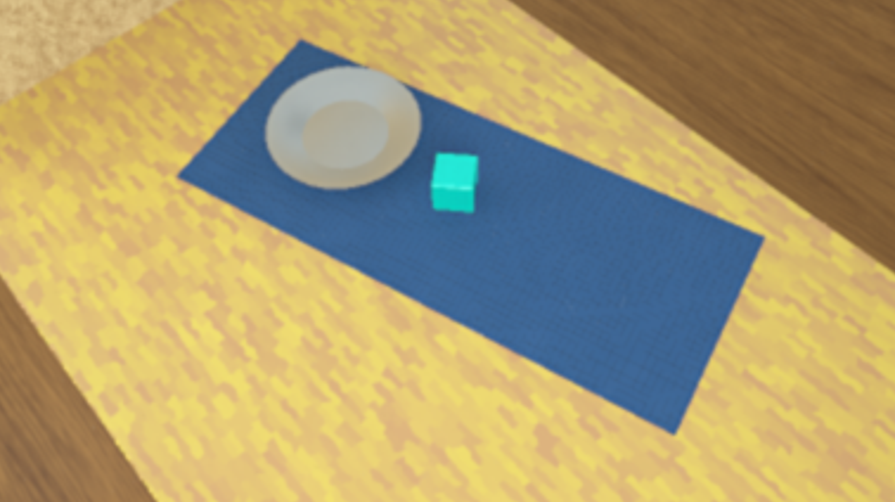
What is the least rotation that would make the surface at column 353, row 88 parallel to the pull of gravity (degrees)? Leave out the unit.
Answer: 68
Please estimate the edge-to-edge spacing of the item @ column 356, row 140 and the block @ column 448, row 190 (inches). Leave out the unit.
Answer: 1.6
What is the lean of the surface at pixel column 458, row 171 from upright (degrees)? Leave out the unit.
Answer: 90
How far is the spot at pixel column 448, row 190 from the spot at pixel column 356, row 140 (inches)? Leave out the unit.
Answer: 6.4
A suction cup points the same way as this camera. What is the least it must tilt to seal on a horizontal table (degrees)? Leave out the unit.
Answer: 31
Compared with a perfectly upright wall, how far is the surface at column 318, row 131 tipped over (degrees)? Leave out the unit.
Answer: 90
